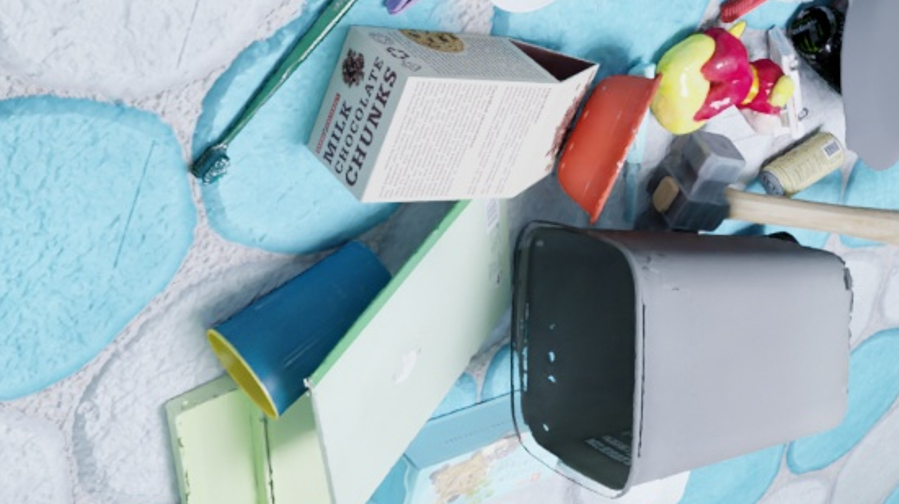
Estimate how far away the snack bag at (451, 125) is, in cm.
105.2
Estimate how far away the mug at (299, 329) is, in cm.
105.9
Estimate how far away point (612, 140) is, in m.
1.133
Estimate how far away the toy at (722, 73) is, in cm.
124.7
